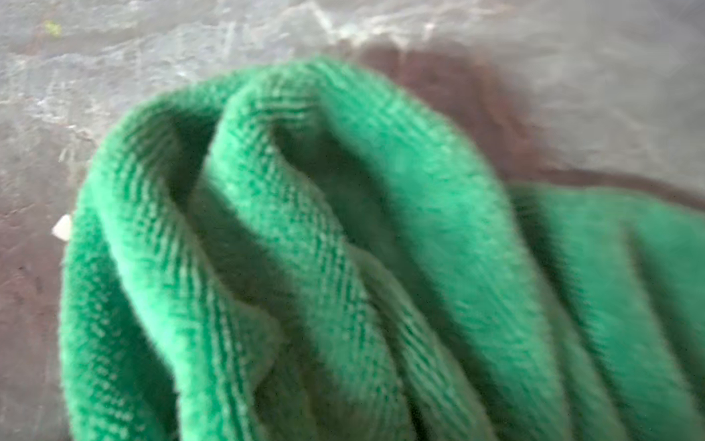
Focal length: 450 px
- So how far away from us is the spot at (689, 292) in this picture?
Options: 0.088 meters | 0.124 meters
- 0.088 meters
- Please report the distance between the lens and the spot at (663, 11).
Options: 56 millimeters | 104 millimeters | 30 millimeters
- 104 millimeters
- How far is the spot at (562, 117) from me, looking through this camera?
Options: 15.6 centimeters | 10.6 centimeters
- 10.6 centimeters
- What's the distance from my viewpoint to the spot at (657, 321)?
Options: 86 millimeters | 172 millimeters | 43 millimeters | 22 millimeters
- 86 millimeters
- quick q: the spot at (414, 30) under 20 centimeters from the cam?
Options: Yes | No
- Yes
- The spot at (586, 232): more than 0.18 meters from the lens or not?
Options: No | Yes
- No
